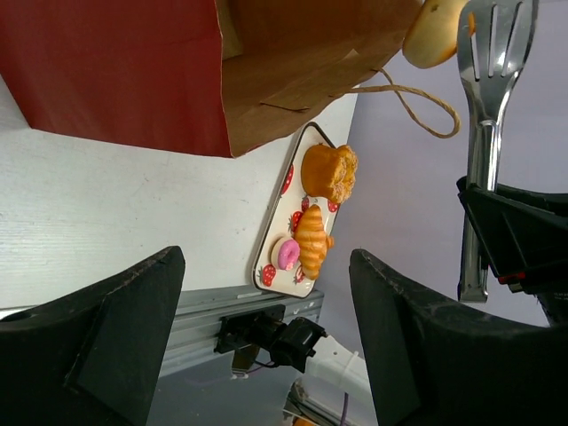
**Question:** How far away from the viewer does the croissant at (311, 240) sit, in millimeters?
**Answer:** 740 millimeters

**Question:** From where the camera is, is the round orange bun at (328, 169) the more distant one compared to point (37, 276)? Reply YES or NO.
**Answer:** YES

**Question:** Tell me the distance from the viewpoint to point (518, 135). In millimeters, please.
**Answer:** 725 millimeters

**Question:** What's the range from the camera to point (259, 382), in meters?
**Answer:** 0.783 meters

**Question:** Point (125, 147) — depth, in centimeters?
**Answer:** 41.2 centimeters

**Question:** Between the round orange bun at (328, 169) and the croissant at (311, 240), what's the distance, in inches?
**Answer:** 6.0 inches

